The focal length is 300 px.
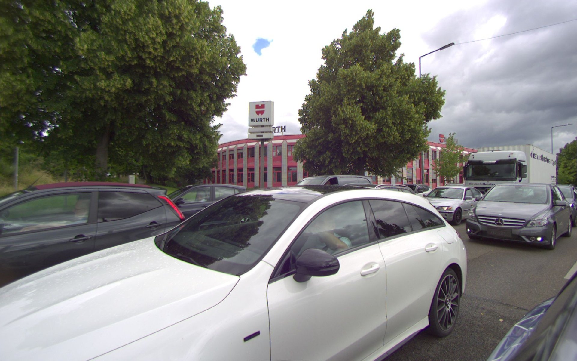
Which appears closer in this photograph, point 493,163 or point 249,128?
point 493,163

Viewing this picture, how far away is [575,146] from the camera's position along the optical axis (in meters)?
55.2

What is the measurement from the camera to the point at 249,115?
26675 mm

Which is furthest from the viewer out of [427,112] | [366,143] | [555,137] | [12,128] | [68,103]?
[555,137]

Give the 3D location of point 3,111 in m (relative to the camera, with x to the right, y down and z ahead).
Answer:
(-9.28, -2.08, 9.84)

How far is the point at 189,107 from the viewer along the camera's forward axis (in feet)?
34.7

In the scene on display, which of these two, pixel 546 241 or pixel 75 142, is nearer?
pixel 546 241

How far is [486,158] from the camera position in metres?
16.1

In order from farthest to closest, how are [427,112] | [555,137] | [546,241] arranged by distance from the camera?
1. [555,137]
2. [427,112]
3. [546,241]

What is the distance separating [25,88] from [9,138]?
3187mm

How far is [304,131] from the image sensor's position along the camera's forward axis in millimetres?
20095

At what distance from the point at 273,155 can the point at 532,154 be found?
28.5 meters

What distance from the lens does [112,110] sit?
31.1 feet

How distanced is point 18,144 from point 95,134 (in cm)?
259

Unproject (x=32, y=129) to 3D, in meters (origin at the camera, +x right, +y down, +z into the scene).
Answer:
(-8.97, -1.64, 10.61)

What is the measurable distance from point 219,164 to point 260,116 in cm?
2343

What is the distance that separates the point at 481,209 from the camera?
7.69m

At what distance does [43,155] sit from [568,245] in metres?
16.5

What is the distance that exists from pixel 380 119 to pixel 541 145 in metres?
9.81

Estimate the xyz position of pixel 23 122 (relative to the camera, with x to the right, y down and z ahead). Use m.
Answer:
(-9.72, -1.96, 11.12)

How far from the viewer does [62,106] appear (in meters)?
9.30

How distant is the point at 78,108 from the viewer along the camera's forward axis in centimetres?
996

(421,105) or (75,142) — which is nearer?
(75,142)
